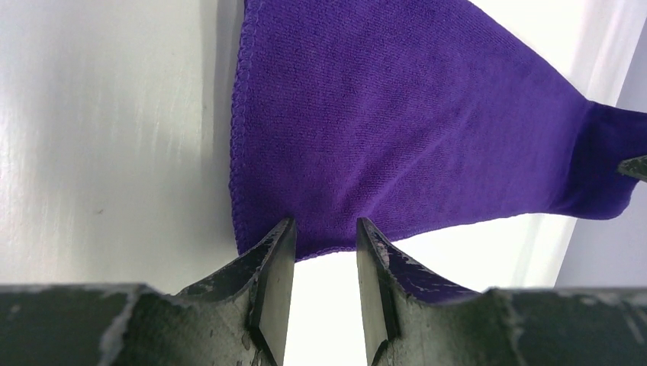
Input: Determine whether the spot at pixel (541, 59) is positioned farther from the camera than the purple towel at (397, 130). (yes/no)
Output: Yes.
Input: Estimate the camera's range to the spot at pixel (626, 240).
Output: I'd estimate 60.3 centimeters.
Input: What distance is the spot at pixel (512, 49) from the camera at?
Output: The spot at pixel (512, 49) sits about 24.6 centimeters away.
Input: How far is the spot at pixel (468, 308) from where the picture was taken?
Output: The spot at pixel (468, 308) sits about 3.8 centimeters away.
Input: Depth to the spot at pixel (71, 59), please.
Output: 8.8 centimeters from the camera.
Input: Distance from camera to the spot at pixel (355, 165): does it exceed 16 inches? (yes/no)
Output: No.
